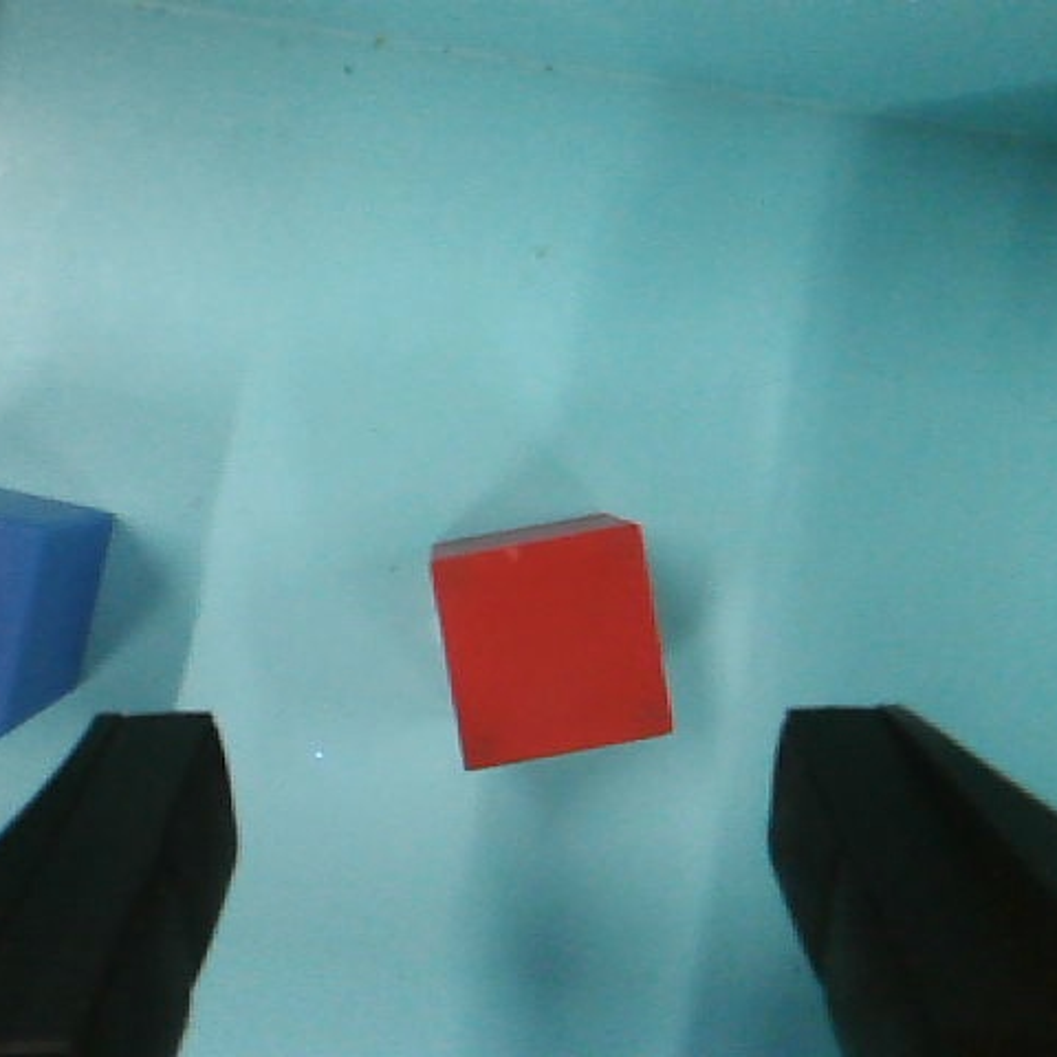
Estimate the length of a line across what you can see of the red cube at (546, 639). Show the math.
Physical span ~ 3.6 cm
Edges: (446, 658), (657, 620)
Apparent span = sqrt((657 - 446)**2 + (658 - 620)**2) = 214 px
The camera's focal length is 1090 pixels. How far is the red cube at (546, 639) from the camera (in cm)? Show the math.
Depth = focal length * physical span / apparent span = 1090 * 3.6 / 214 = 18.3 cm
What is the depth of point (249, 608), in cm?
21.2
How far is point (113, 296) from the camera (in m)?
0.21
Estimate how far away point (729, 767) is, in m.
0.22
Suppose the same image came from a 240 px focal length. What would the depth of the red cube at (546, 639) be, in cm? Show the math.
Depth = focal length * physical span / apparent span = 240 * 3.6 / 214 = 4.0 cm
